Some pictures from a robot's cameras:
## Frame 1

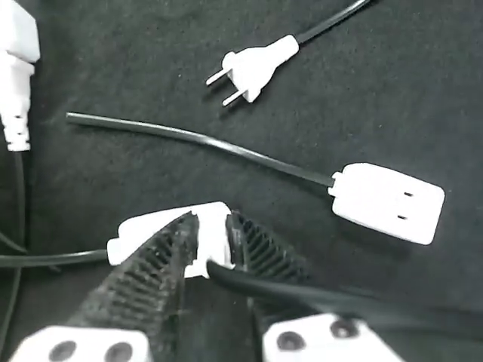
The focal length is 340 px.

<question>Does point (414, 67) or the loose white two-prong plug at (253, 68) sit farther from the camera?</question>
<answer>point (414, 67)</answer>
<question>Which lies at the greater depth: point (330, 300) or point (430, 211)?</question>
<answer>point (430, 211)</answer>
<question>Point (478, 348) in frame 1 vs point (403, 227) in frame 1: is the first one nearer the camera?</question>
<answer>No</answer>
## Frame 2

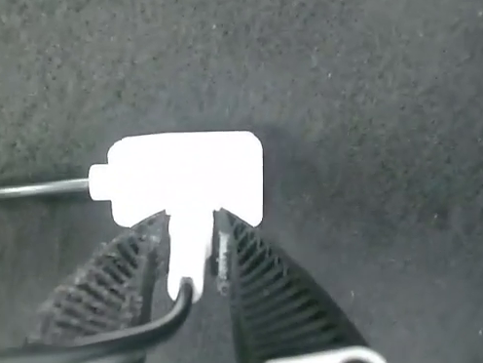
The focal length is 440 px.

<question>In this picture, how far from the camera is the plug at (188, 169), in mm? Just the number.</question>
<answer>137</answer>
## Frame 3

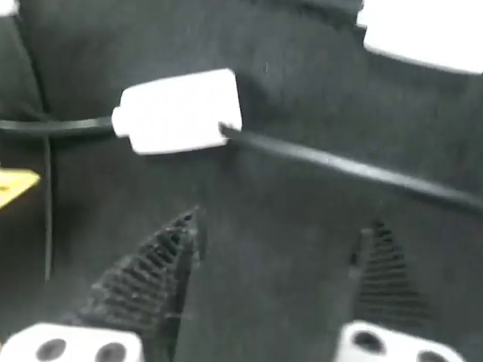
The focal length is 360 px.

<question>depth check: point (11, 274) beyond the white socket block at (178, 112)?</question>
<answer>Yes</answer>
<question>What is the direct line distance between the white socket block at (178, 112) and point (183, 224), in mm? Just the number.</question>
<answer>51</answer>
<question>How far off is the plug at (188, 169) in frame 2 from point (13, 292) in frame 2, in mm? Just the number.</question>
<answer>90</answer>
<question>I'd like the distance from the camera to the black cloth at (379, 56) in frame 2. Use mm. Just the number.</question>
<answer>143</answer>
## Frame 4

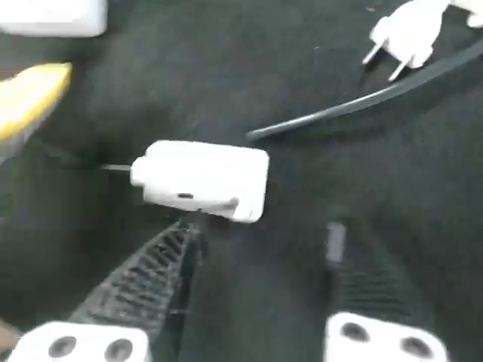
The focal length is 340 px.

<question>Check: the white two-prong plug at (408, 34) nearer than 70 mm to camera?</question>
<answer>No</answer>
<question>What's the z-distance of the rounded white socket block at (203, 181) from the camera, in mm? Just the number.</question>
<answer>132</answer>
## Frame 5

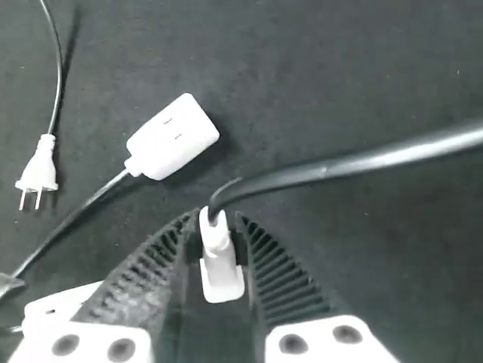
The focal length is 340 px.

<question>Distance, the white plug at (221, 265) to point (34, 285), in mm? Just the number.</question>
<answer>157</answer>
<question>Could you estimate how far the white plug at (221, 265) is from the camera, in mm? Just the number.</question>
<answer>125</answer>
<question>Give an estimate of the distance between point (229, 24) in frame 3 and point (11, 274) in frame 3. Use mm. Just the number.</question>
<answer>174</answer>
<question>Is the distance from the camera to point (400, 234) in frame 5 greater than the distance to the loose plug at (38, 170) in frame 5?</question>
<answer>No</answer>
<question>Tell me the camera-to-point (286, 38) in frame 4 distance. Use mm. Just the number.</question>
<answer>154</answer>
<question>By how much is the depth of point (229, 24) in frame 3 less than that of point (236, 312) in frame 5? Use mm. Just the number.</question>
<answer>30</answer>
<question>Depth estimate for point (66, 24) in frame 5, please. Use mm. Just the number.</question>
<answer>256</answer>
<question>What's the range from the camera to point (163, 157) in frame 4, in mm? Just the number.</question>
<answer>134</answer>
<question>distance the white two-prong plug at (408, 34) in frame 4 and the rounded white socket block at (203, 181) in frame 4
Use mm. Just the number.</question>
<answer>100</answer>
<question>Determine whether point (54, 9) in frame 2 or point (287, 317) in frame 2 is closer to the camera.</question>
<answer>point (287, 317) in frame 2</answer>
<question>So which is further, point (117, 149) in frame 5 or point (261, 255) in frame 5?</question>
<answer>point (117, 149) in frame 5</answer>
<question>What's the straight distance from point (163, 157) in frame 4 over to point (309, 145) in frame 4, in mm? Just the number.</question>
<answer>65</answer>
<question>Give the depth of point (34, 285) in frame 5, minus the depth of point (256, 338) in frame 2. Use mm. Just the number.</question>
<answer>129</answer>
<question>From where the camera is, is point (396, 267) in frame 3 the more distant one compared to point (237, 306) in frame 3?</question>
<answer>No</answer>
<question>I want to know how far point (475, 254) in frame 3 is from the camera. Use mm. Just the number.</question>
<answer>203</answer>
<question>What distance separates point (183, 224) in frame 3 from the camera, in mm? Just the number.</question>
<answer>119</answer>
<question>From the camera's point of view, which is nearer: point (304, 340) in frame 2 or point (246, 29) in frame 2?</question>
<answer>point (304, 340) in frame 2</answer>
